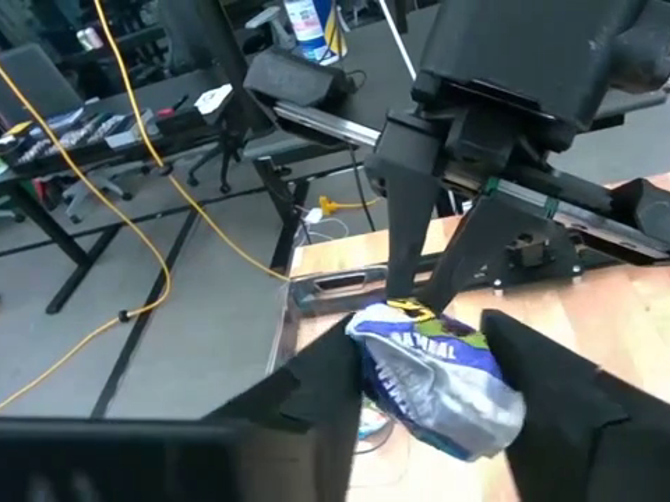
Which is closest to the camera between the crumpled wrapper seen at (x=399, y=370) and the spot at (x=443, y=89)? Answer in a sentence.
The crumpled wrapper seen at (x=399, y=370) sits closer.
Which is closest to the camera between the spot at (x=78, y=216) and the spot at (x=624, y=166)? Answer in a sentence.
The spot at (x=624, y=166) sits closer.
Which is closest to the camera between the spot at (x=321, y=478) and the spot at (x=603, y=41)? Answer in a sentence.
The spot at (x=321, y=478) sits closer.
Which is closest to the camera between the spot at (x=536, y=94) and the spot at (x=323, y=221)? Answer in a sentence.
The spot at (x=536, y=94) sits closer.
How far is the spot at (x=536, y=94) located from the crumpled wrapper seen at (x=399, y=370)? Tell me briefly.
About 8.6 cm apart.
